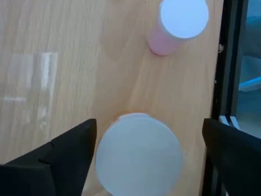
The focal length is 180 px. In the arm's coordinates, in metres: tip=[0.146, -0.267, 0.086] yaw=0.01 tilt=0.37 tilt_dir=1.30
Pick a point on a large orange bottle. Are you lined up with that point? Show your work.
Large orange bottle: at (138, 154)
Going straight down, the gripper lands at: (148, 128)
Error right in the image ≈ -0.008 m
Error up in the image ≈ -0.010 m
Image right, in the arm's axes = (cos(yaw), sin(yaw)) = (cos(0.01), sin(0.01)) = (1.000, 0.010)
Image up, in the arm's axes = (-sin(yaw), cos(yaw)) = (-0.010, 1.000)
Move = error right * image right + error up * image up = -0.008 * (1.000, 0.010) + (-0.010) * (-0.010, 1.000) = (-0.008, -0.010) m
Goal = tip + move = (0.146, -0.267) + (-0.008, -0.010) = (0.138, -0.277) m
Length of the move = sqrt((-0.008)^2 + (-0.010)^2) = 0.013 m
Lined up (within 0.02 m)? 0.013 < 0.02, so yes
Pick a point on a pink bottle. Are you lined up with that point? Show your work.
Pink bottle: at (175, 23)
Going straight down, the gripper lands at: (148, 128)
Error right in the image ≈ 0.012 m
Error up in the image ≈ 0.057 m
Image right, in the arm's axes = (cos(yaw), sin(yaw)) = (cos(0.01), sin(0.01)) = (1.000, 0.010)
Image up, in the arm's axes = (-sin(yaw), cos(yaw)) = (-0.010, 1.000)
Move = error right * image right + error up * image up = 0.012 * (1.000, 0.010) + 0.057 * (-0.010, 1.000) = (0.011, 0.057) m
Goal = tip + move = (0.146, -0.267) + (0.011, 0.057) = (0.157, -0.210) m
Length of the move = sqrt(0.011^2 + 0.057^2) = 0.058 m
Lined up (within 0.02 m)? 0.058 >= 0.02, so no
